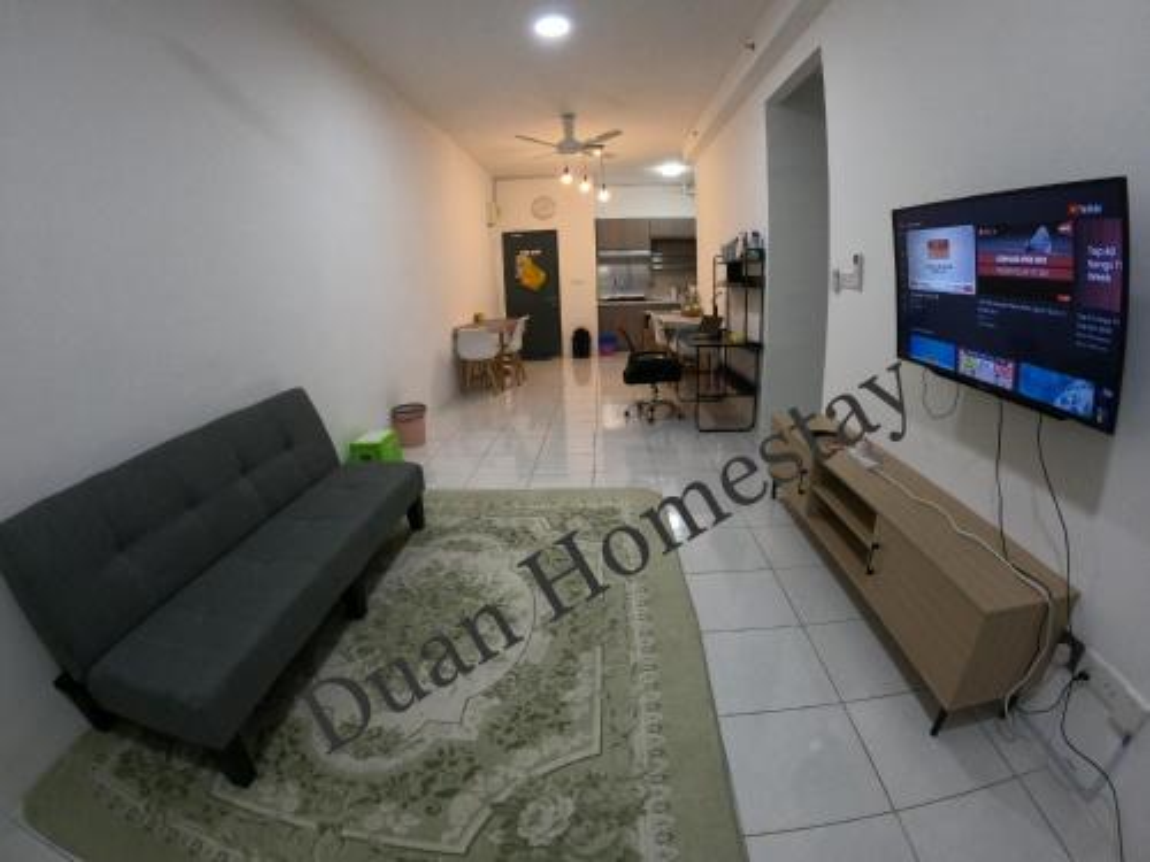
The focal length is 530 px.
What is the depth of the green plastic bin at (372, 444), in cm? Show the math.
Edges: (347, 452), (401, 446)
Physical size ≈ 36.2 cm
Size in the image = √((401 − 347)² + (452 − 446)²) = 54 px
Depth = focal length × physical size / size in the image = 530 × 36.2 / 54 = 355.3 cm
